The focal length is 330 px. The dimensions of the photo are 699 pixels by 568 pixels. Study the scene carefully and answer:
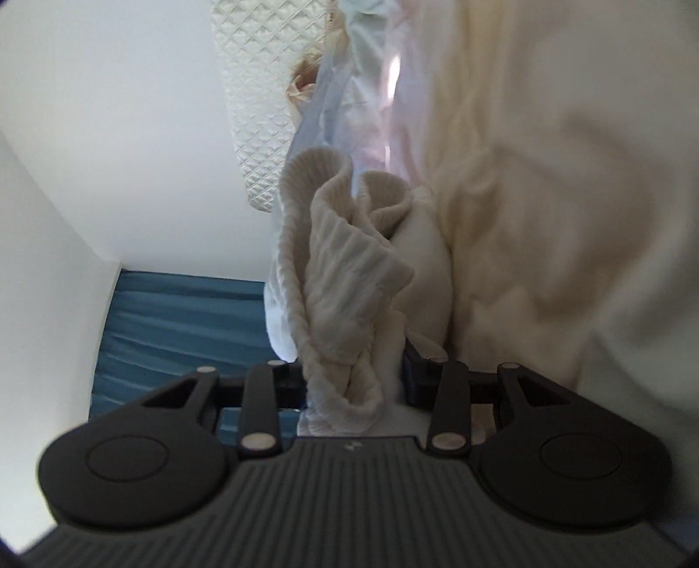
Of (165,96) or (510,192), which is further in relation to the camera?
(165,96)

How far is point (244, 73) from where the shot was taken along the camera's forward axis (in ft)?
2.49

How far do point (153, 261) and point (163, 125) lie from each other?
4.587 feet

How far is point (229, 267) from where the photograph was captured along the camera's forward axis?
210.6cm

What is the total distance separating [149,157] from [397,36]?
1.35m

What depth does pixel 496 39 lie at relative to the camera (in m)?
0.11

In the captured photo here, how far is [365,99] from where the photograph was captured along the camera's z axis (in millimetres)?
409

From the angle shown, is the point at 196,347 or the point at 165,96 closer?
the point at 165,96

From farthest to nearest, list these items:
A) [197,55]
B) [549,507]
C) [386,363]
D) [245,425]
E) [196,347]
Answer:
[196,347]
[197,55]
[386,363]
[245,425]
[549,507]

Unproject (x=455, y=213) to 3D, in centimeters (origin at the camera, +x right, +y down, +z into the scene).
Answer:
(5.1, -2.9, 16.1)

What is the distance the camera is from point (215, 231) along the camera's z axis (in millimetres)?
1702

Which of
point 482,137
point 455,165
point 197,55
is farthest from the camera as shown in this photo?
point 197,55

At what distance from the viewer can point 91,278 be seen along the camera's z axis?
1928 mm

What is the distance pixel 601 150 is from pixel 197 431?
11.1cm

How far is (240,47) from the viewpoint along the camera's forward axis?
0.68 meters

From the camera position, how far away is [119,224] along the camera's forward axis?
1.65 m

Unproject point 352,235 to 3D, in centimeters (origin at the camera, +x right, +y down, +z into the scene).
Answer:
(-0.1, -1.1, 10.3)

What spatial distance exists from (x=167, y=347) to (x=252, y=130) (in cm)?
178.1

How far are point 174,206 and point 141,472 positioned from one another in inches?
69.45

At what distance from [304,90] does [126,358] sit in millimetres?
2288

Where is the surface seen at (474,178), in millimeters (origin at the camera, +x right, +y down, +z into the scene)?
(57, -44, 146)

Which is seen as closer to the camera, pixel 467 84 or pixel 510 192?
pixel 510 192

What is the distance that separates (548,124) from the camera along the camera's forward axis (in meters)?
0.08
